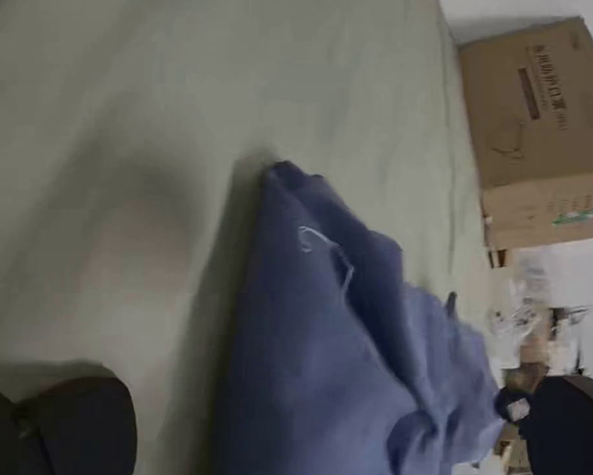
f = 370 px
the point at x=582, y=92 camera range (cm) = 82
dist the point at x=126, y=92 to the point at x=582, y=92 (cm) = 121
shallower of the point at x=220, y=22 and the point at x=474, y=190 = point at x=220, y=22
